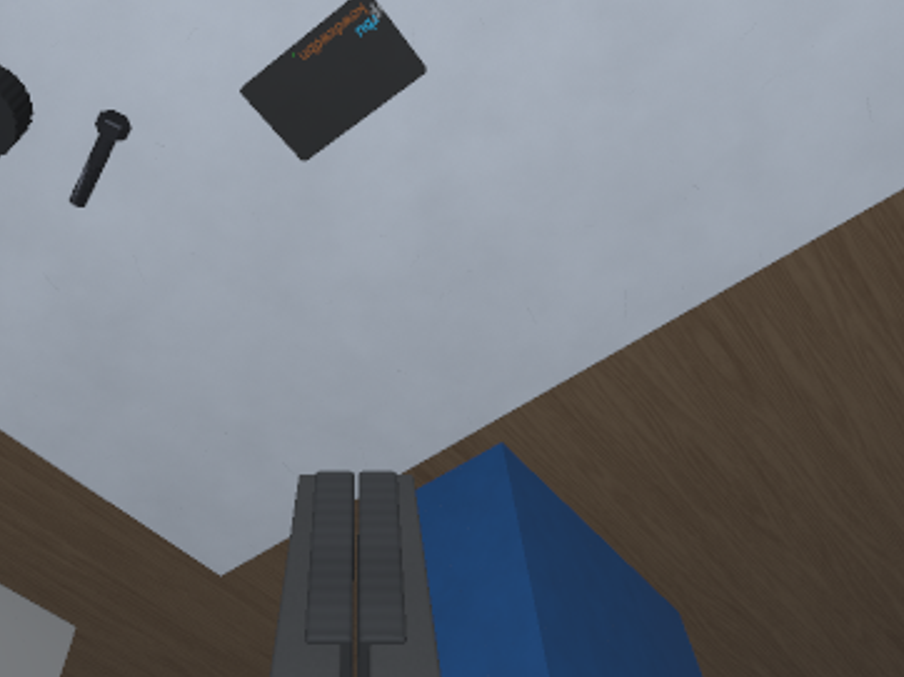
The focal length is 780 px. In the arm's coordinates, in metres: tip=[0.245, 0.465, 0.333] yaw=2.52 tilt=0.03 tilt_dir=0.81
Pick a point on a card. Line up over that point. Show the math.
Card: pixel (333, 76)
Where the gripper would land: (360, 49)
Error right in the picture ~ -0.015 m
Error up in the picture ~ -0.014 m
Picture right, in the arm's axes = (cos(yaw), sin(yaw)) = (cos(2.52), sin(2.52)) = (-0.813, 0.582)
Picture up, in the arm's axes = (-sin(yaw), cos(yaw)) = (-0.582, -0.813)
Move = error right * picture right + error up * picture up = -0.015 * (-0.813, 0.582) + (-0.014) * (-0.582, -0.813) = (0.020, 0.003) m
New position = tip + move = (0.245, 0.465) + (0.020, 0.003) = (0.265, 0.468) m
Distance to move = sqrt(0.020**2 + 0.003**2) = 0.02022 m
Lined up before the move (within 0.02 m)? 0.02022 >= 0.02, so no
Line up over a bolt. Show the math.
Bolt: pixel (101, 153)
Where the gripper would land: (360, 49)
Error right in the picture ~ -0.140 m
Error up in the picture ~ -0.054 m
Picture right, in the arm's axes = (cos(yaw), sin(yaw)) = (cos(2.52), sin(2.52)) = (-0.813, 0.582)
Picture up, in the arm's axes = (-sin(yaw), cos(yaw)) = (-0.582, -0.813)
Move = error right * picture right + error up * picture up = -0.140 * (-0.813, 0.582) + (-0.054) * (-0.582, -0.813) = (0.145, -0.038) m
New position = tip + move = (0.245, 0.465) + (0.145, -0.038) = (0.390, 0.427) m
Distance to move = sqrt(0.145**2 + (-0.038)**2) = 0.150 m
Lined up before the move (within 0.02 m)? 0.150 >= 0.02, so no
